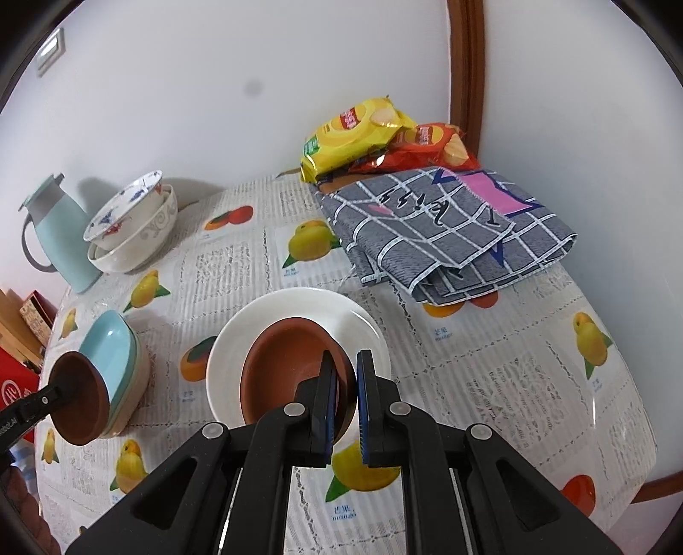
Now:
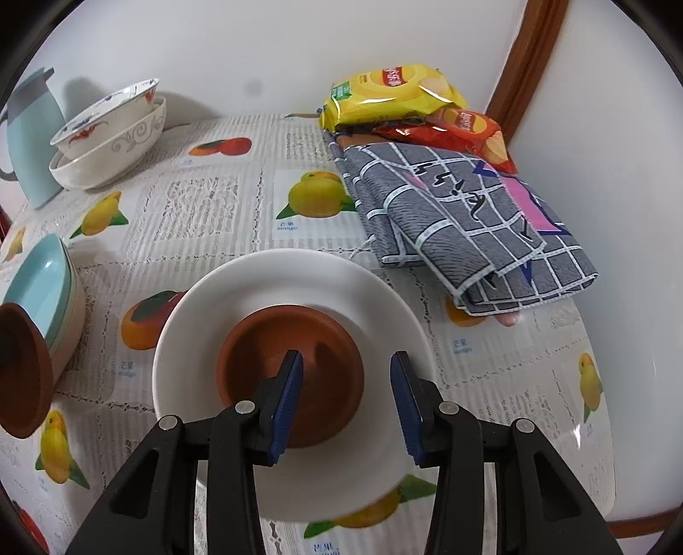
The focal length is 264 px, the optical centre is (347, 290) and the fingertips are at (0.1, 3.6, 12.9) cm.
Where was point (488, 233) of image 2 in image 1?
[452, 233]
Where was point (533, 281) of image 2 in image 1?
[505, 262]
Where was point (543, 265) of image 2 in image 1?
[516, 244]
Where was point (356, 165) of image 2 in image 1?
[330, 211]
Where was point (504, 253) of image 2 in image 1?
[467, 246]
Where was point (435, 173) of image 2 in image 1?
[398, 196]
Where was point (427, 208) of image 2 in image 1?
[383, 232]
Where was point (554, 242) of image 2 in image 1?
[525, 219]
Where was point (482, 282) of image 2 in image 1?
[447, 276]
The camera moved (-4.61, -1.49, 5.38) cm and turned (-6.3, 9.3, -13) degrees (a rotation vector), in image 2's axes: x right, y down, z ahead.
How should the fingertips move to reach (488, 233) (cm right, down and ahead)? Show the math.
Match in image 1: (452, 233)
Lens distortion: too large to triangulate
Estimated depth ≈ 20.8 cm
Right of the camera ≈ 12.7 cm
Down from the camera ≈ -5.1 cm
From the fingertips = (right, down, depth) − fingertips = (12.7, -5.1, 20.8) − (0.1, 3.6, 12.9) = (12.6, -8.7, 7.9) cm
Would closing now pinch that exact spot? no
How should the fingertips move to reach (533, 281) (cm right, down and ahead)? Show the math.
Match in image 1: (505, 262)
Lens distortion: too large to triangulate
Estimated depth ≈ 20.4 cm
Right of the camera ≈ 17.6 cm
Down from the camera ≈ -0.9 cm
From the fingertips = (right, down, depth) − fingertips = (17.6, -0.9, 20.4) − (0.1, 3.6, 12.9) = (17.5, -4.5, 7.5) cm
Would closing now pinch that exact spot? no
